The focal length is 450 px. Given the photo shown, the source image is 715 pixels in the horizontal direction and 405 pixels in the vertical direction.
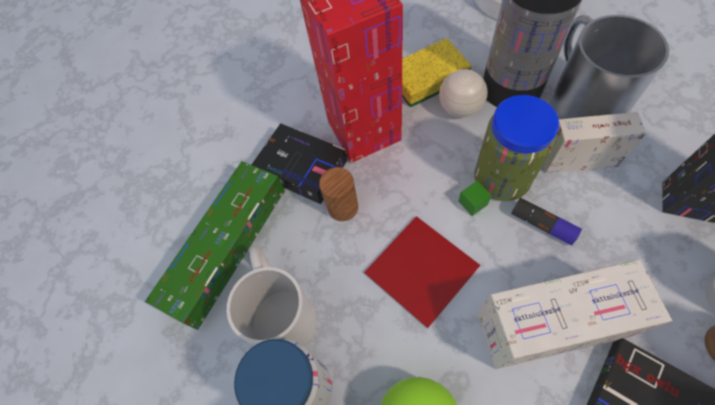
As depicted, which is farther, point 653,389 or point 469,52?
point 469,52

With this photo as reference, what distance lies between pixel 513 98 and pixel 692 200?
8.45 inches

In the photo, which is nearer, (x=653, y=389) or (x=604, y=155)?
(x=653, y=389)

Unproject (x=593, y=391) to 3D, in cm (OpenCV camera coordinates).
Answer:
(21.8, 17.5, 41.7)

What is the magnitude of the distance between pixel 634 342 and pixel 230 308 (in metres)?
0.386

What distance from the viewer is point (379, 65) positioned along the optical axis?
428mm

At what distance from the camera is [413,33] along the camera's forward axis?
2.096 ft

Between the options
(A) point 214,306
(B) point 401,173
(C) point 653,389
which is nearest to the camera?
(C) point 653,389

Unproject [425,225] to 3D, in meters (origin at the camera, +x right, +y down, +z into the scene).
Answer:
(0.076, 0.026, 0.503)

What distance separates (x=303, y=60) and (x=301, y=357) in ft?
1.410

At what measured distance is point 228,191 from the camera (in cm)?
50.5

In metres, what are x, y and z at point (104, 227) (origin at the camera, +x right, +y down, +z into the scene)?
(-0.304, 0.030, 0.541)

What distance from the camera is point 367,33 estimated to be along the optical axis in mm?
388

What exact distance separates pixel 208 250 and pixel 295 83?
266 mm

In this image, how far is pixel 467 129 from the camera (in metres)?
0.560

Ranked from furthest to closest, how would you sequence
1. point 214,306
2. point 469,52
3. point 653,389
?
point 469,52
point 214,306
point 653,389

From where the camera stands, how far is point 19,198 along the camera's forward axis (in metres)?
0.569

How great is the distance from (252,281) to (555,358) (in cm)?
30.1

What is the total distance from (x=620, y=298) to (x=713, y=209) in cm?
17.9

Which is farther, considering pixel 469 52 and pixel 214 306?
pixel 469 52

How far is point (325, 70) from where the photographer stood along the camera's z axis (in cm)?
44.6

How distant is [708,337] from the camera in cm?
42.6

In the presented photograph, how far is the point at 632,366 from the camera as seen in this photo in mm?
408
